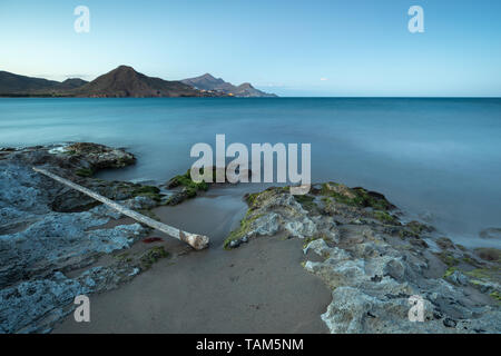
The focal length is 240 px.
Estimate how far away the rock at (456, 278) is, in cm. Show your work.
Opposite edges: (445, 274), (467, 281)
Real size ~ 36.6 cm
Size in pixels = sqrt((467 - 445)**2 + (281 - 274)**2) = 23 px
Depth = focal length * real size / size in pixels = 240 * 36.6 / 23 = 381.9 cm
